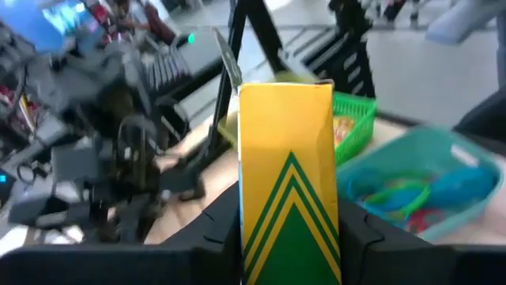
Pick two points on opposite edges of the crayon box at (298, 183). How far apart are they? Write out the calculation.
Actual size ≈ 2.6 cm
Endpoints: (239, 185), (336, 182)
Size in pixels = √((336 - 239)² + (185 - 182)²) = 97 px
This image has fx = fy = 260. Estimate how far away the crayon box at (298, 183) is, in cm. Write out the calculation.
Depth = focal length · actual size / size in pixels = 260 · 2.6 / 97 = 7.0 cm
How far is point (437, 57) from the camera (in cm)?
169.2
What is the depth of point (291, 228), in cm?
6.7
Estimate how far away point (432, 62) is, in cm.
167.4
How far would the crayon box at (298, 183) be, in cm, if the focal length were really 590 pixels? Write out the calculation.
Depth = focal length · actual size / size in pixels = 590 · 2.6 / 97 = 15.8 cm
